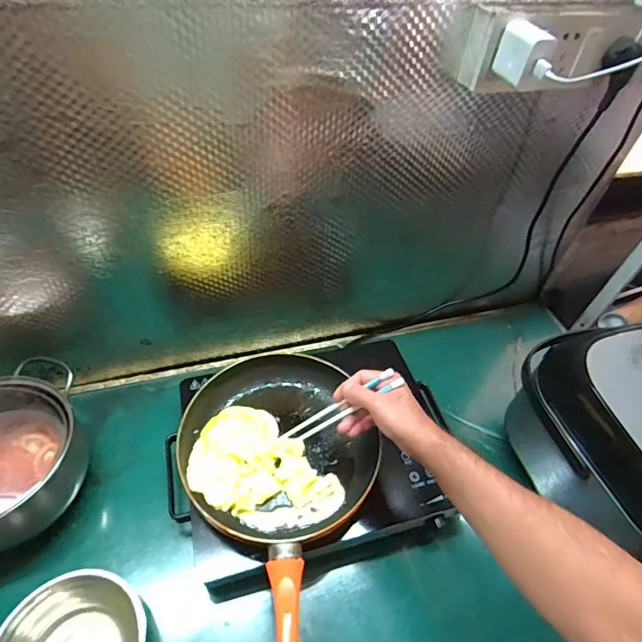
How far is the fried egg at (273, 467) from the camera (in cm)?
60.6
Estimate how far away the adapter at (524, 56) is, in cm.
50.1
